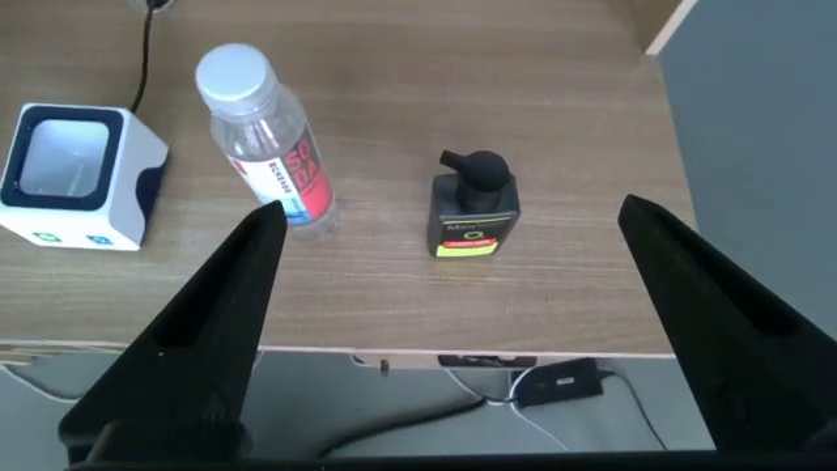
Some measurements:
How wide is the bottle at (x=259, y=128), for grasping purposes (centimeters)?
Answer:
Looks like 5.4 cm.
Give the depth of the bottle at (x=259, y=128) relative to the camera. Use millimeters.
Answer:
Maybe 239 mm.
